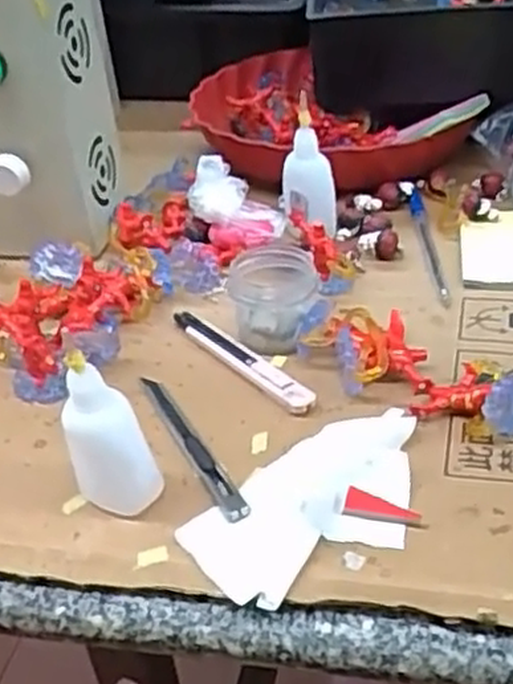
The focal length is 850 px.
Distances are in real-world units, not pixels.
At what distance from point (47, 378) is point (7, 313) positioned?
0.044m

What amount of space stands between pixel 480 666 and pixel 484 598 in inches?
1.10

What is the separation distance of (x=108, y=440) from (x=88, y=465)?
26 mm

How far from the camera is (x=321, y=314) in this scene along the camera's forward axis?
49.9 centimetres

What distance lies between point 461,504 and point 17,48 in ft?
1.337

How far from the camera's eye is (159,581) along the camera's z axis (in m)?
0.382

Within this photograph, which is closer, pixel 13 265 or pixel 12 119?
pixel 12 119

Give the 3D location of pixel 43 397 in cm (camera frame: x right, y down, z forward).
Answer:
(-12.4, 3.3, 50.3)

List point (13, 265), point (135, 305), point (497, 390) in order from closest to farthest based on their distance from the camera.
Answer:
1. point (497, 390)
2. point (135, 305)
3. point (13, 265)

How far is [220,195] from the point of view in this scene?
0.634 m

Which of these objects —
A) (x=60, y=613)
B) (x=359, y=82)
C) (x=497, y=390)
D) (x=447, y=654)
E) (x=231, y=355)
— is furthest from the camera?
(x=359, y=82)

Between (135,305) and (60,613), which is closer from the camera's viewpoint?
(60,613)

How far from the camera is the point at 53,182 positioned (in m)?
0.607

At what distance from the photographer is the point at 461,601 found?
35.1 centimetres

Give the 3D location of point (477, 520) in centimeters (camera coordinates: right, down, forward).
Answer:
(10.4, 8.4, 38.8)

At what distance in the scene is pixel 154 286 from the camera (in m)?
0.584

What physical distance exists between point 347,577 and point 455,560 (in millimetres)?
50

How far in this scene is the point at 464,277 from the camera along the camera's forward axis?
1.884 feet

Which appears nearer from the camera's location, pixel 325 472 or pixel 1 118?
pixel 325 472

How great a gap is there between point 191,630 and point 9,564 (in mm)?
97

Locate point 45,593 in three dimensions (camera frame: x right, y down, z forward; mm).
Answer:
(-97, 116, 392)

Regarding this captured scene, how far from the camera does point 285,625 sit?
36.2cm

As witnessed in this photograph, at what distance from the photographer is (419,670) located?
0.343m
